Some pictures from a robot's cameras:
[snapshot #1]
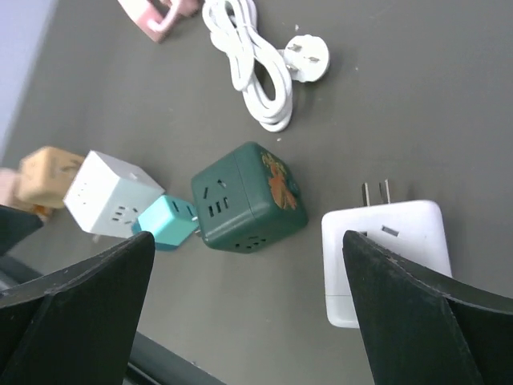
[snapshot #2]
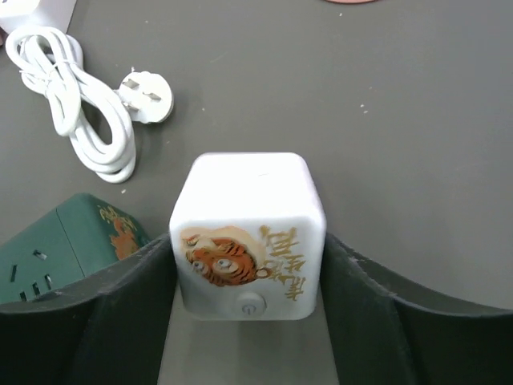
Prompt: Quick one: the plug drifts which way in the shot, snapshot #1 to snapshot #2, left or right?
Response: left

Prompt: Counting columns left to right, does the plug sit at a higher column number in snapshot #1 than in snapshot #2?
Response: yes

